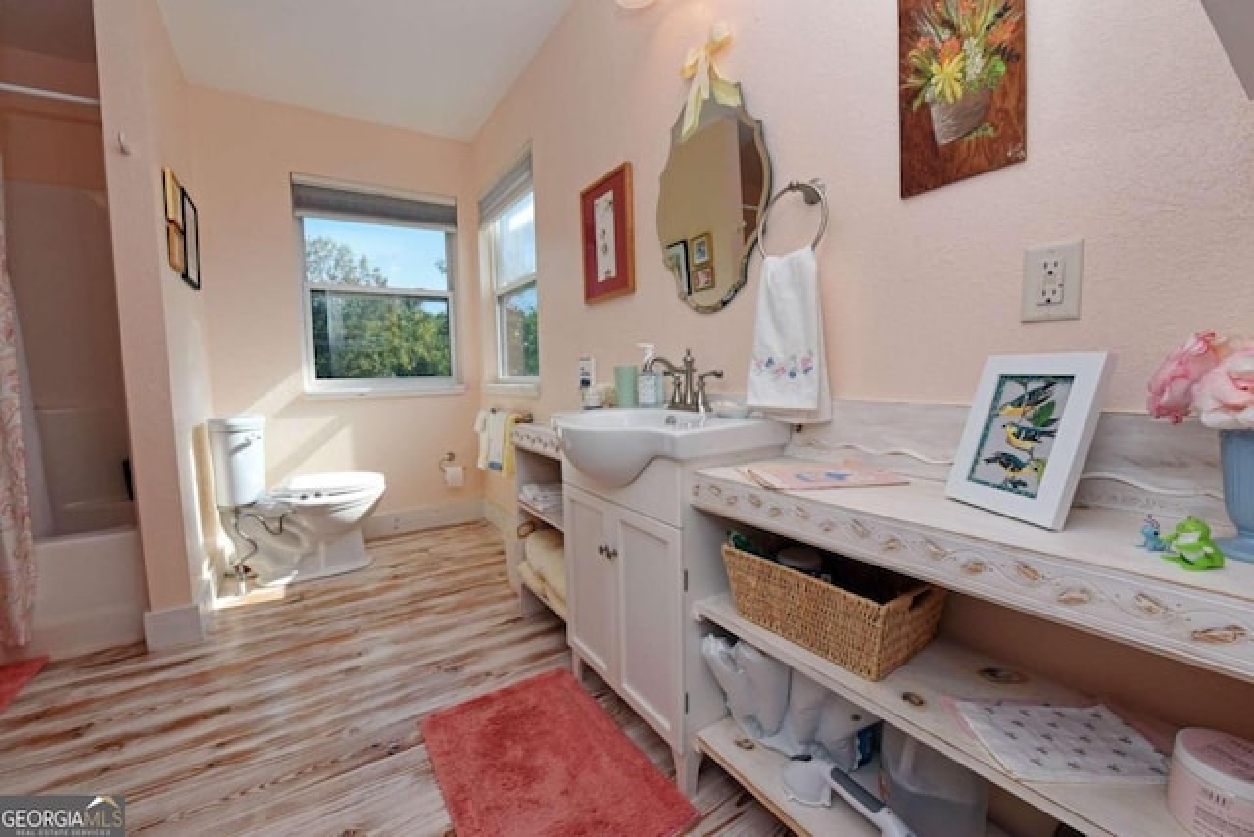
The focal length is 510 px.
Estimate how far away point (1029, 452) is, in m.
0.78
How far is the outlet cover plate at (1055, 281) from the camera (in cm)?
85.5
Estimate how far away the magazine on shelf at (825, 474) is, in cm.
104.3
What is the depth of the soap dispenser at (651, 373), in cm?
171.2
